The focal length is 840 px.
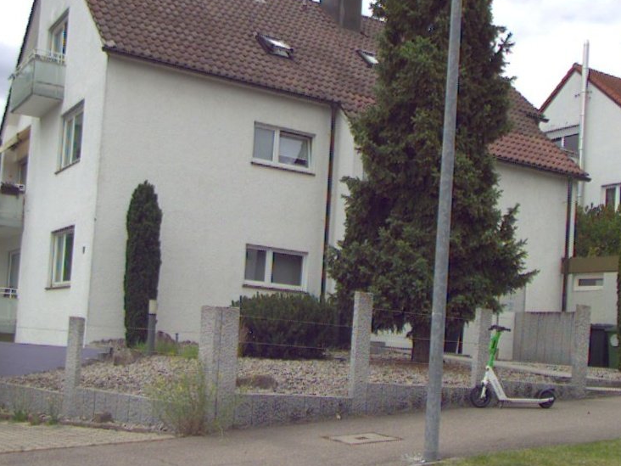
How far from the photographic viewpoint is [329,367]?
1320 centimetres

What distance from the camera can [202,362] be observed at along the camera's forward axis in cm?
979

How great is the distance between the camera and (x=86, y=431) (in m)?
9.52

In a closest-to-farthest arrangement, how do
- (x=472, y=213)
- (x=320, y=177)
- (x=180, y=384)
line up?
(x=180, y=384) < (x=472, y=213) < (x=320, y=177)

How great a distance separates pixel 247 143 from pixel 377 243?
5.67 m

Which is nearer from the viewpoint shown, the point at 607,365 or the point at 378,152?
the point at 378,152

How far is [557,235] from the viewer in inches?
931

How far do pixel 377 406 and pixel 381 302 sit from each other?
2971 mm

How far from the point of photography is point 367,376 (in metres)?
11.9

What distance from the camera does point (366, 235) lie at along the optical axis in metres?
15.4

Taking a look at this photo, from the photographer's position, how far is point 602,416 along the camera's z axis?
11180 mm

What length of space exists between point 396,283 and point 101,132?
739 cm

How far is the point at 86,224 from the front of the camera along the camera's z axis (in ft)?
56.7

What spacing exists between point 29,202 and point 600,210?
19.1 metres

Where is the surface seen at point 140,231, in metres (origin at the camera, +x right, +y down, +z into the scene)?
(-3.46, -0.03, 16.72)

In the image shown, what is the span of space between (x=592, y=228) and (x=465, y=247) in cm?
1598

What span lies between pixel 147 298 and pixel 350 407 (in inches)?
213

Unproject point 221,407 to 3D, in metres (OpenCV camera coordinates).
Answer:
(-1.04, 1.95, 9.58)

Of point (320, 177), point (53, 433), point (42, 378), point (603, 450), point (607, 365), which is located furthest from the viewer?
point (320, 177)

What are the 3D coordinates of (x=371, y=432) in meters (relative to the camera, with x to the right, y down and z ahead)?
(0.67, 2.18, 9.45)

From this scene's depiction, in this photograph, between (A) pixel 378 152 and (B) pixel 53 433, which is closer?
(B) pixel 53 433

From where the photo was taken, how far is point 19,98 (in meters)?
21.0

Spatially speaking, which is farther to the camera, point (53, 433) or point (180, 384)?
point (180, 384)
